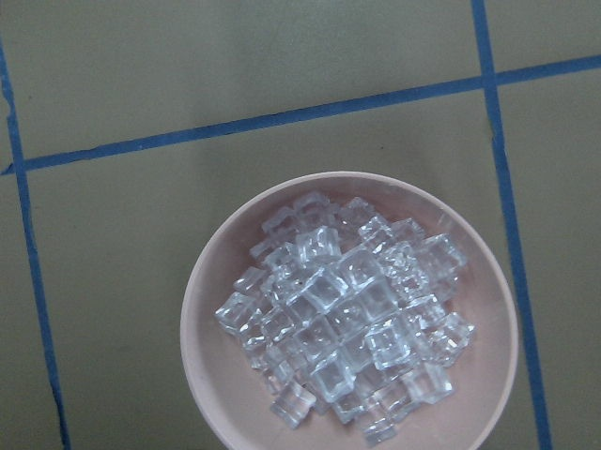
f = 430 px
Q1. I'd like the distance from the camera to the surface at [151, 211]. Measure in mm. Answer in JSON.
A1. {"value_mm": 374}

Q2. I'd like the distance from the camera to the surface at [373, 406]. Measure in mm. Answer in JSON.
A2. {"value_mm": 308}

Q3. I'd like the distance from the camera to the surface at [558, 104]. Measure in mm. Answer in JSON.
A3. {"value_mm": 337}

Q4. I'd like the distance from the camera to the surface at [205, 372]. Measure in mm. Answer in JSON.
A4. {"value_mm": 287}

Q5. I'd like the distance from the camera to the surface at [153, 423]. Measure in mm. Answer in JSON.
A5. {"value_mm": 380}

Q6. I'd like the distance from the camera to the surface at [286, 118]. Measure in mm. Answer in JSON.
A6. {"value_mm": 359}

